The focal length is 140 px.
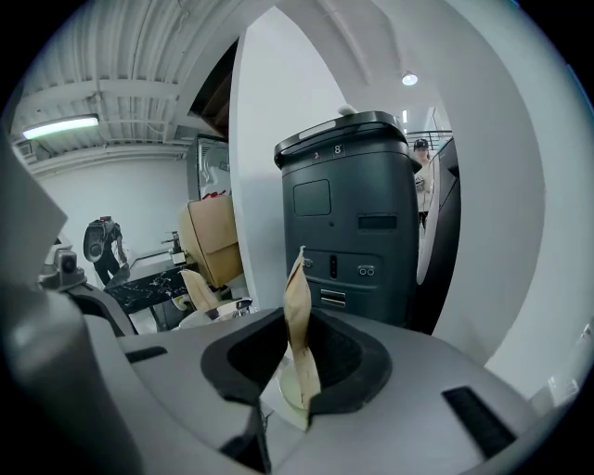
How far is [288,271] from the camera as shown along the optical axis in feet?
2.220

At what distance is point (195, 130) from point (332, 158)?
2806 mm

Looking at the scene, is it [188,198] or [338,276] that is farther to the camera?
[188,198]

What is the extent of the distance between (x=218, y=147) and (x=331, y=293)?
1.720m

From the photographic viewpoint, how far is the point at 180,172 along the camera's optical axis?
2.295m

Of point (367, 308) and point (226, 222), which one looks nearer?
point (367, 308)

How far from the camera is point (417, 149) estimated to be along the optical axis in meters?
1.103

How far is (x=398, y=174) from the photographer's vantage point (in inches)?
13.62

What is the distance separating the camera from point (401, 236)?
0.366 m

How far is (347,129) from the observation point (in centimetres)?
36.0

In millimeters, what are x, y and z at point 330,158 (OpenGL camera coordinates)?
(106, 264, -422)

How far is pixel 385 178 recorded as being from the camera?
35.7 cm

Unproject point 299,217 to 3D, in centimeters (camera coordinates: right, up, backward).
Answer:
(0.2, 7.9, -54.1)

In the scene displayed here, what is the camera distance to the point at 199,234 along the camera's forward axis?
57.7 cm

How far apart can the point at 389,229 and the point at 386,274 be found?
14.3 cm

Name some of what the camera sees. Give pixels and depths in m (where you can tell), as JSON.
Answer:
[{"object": "cup", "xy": [285, 389]}, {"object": "tan paper-wrapped toothbrush", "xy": [297, 277], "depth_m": 0.096}]

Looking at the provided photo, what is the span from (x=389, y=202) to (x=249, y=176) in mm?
619

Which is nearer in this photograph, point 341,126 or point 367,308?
point 341,126
